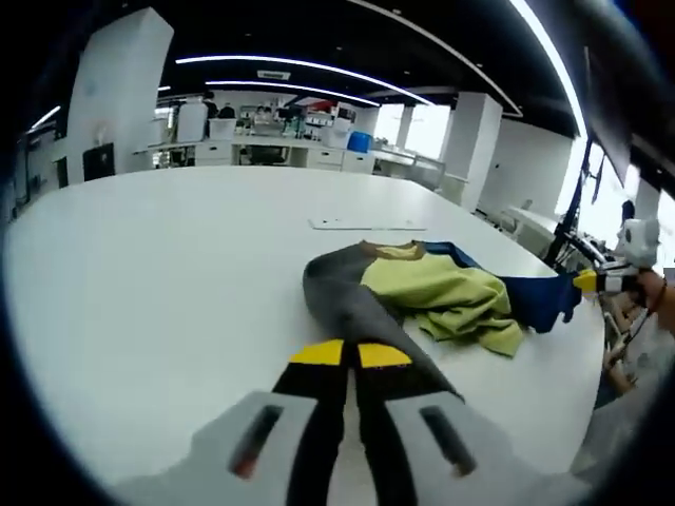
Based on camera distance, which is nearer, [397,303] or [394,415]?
[394,415]

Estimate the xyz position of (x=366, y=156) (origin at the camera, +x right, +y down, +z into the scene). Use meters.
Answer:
(0.220, -1.053, 2.429)

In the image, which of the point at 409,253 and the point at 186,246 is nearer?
the point at 186,246

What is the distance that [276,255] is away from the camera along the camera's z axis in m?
0.326

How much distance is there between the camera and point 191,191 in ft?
1.646

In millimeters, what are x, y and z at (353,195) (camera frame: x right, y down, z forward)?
(20, -163, 691)

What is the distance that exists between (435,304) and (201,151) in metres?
2.274

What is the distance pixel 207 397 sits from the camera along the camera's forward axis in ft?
0.402

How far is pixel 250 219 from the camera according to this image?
415 millimetres

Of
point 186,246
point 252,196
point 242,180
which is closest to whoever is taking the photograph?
point 186,246

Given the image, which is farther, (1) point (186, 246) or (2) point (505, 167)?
(2) point (505, 167)

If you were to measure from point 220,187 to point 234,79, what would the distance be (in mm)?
6654

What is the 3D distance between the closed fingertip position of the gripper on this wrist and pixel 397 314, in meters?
0.148

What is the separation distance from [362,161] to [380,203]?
6.440 ft

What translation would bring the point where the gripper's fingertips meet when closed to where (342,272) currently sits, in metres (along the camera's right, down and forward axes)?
(-0.005, -0.015, 0.185)

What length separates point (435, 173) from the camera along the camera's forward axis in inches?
103.08

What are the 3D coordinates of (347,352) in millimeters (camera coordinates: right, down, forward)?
(0, 56, 109)

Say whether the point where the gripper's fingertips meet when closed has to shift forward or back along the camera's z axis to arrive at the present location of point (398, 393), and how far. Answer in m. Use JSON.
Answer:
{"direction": "back", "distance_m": 0.060}

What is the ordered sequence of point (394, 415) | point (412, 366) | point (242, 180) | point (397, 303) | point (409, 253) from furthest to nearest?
point (242, 180) > point (409, 253) > point (397, 303) > point (412, 366) > point (394, 415)

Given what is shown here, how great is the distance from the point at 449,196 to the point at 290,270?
4.128 m

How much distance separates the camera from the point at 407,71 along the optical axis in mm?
3605

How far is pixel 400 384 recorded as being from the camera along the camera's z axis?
0.070 m

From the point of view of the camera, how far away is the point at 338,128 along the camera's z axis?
2259 millimetres

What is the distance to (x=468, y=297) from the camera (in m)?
0.219

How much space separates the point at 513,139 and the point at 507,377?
5.820 metres

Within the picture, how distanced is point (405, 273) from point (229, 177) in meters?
0.660

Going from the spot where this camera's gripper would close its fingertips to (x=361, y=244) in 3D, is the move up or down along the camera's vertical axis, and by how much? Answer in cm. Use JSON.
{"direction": "up", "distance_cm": 5.6}
